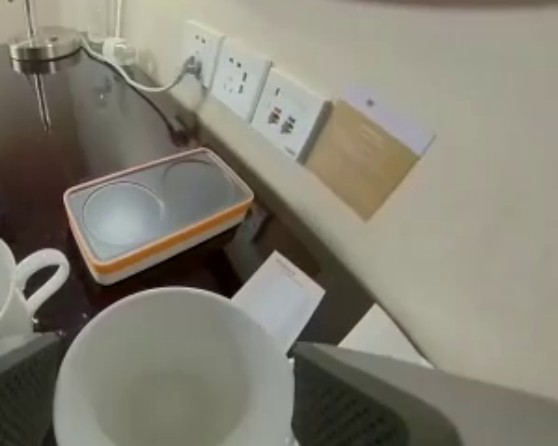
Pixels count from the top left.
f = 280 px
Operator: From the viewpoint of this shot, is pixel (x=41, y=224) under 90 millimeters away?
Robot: No
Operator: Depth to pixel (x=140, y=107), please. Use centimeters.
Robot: Approx. 41.2 centimeters
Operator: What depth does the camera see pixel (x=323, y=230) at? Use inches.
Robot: Approx. 14.5 inches
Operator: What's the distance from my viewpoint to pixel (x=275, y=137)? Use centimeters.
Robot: Approx. 36.3 centimeters
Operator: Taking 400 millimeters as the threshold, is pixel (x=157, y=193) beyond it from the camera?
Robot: No
